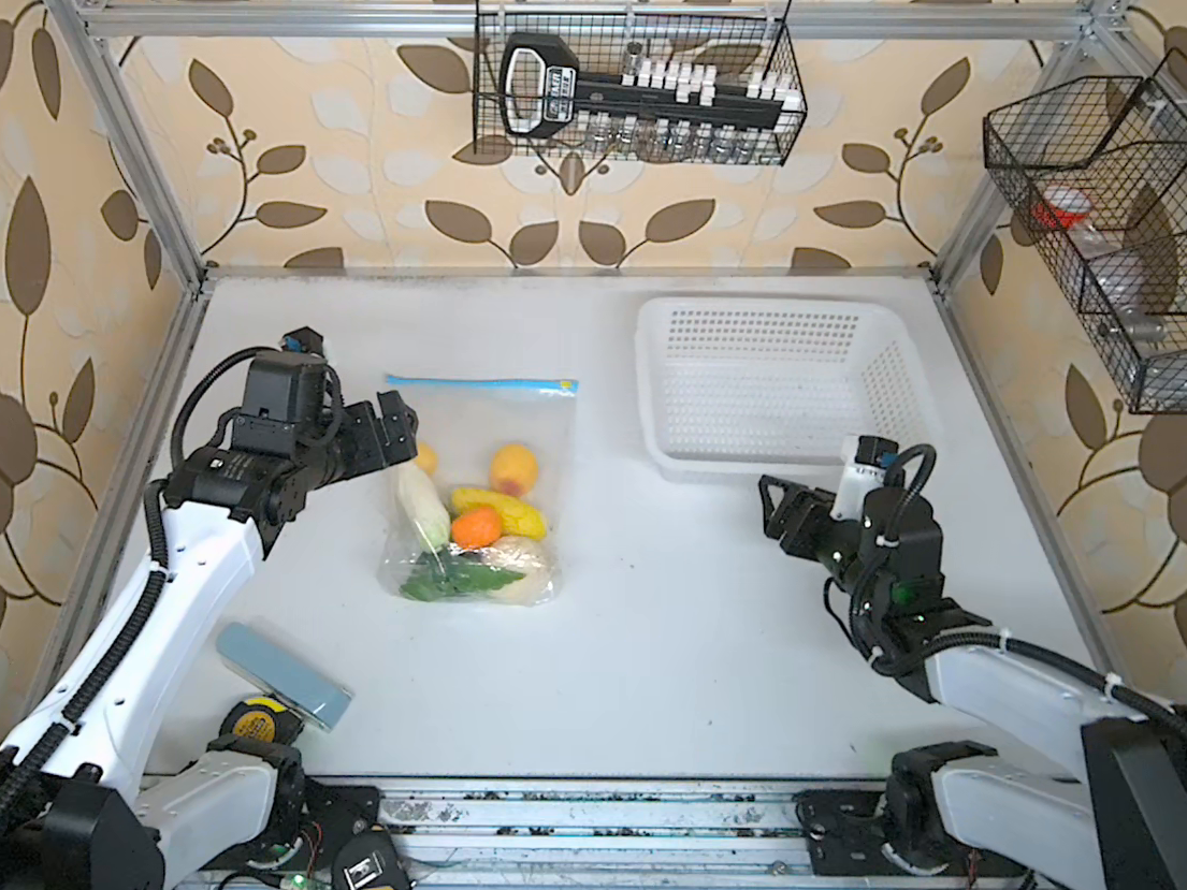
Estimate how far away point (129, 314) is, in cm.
107.6
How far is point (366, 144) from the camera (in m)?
1.087
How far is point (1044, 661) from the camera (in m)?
0.560
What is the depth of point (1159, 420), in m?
0.873
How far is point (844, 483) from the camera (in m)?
0.804
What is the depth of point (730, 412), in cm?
106.8
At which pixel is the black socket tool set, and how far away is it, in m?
(546, 90), 0.856 m
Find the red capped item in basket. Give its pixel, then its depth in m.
(1069, 206), 0.820 m
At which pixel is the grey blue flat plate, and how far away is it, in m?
(274, 668), 0.854 m
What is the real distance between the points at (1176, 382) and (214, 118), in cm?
109.1
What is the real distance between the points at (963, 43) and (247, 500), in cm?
97.4
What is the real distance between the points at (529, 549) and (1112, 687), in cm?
52.7
